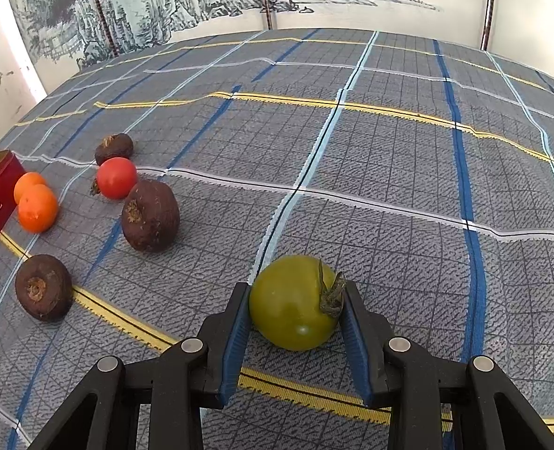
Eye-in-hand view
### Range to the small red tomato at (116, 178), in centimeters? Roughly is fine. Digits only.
18

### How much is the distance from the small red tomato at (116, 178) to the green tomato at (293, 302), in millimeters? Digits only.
153

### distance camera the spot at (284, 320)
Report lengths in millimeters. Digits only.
103

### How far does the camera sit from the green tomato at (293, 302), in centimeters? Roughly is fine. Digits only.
10

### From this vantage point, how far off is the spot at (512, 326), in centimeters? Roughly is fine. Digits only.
10

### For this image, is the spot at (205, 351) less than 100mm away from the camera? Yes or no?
Yes.

